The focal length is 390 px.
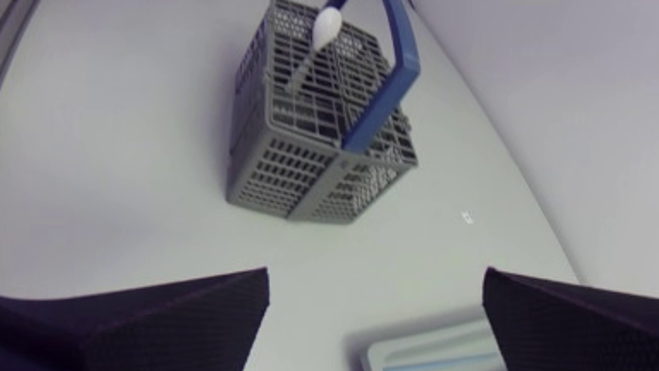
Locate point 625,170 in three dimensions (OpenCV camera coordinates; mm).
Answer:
(535, -25, 561)

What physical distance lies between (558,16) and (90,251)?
879 millimetres

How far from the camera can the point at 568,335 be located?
58mm

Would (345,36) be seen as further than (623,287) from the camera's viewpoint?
No

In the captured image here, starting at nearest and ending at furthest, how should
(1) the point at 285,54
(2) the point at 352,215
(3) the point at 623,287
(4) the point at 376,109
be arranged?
(4) the point at 376,109 → (1) the point at 285,54 → (2) the point at 352,215 → (3) the point at 623,287

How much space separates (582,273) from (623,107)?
334mm

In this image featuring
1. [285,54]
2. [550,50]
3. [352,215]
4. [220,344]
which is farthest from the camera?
[550,50]

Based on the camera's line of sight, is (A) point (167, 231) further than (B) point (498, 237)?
No

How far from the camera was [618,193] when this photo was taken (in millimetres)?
573

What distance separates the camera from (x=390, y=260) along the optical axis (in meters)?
0.432

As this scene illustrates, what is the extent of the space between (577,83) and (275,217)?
2.094ft

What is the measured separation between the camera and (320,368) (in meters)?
0.316

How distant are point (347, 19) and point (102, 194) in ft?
2.016

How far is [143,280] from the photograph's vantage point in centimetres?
28.7

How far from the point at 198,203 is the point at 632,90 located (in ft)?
2.380

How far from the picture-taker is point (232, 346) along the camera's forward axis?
0.084 metres

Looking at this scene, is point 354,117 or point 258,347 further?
point 354,117

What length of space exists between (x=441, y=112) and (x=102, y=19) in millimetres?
601

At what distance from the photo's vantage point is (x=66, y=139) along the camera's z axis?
1.031ft

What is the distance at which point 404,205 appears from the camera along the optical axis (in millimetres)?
499

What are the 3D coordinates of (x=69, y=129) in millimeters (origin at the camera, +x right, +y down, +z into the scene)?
(-260, -52, 322)

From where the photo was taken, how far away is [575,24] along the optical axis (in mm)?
630

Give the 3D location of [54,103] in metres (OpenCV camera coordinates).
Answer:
(-0.289, -0.080, 0.325)
